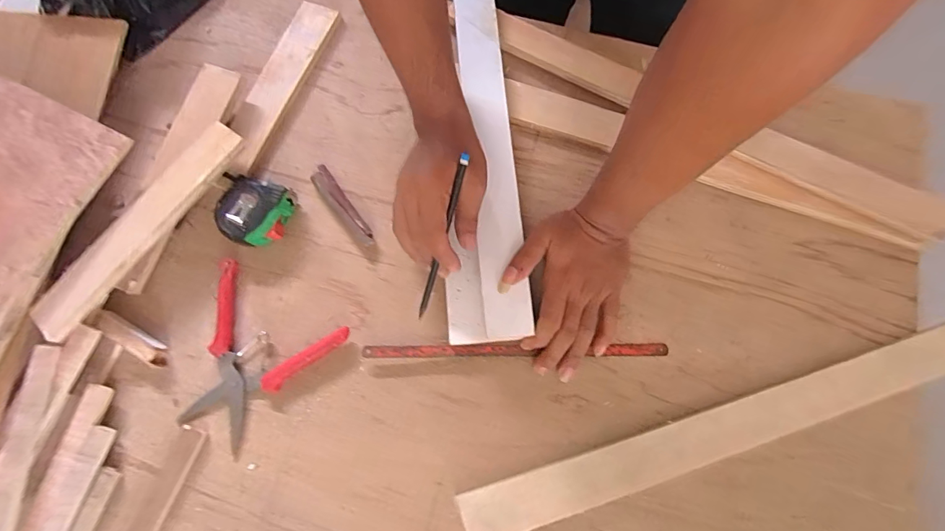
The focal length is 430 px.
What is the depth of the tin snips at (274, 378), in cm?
43.3
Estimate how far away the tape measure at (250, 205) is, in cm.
46.5
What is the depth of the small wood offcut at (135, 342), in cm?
43.4
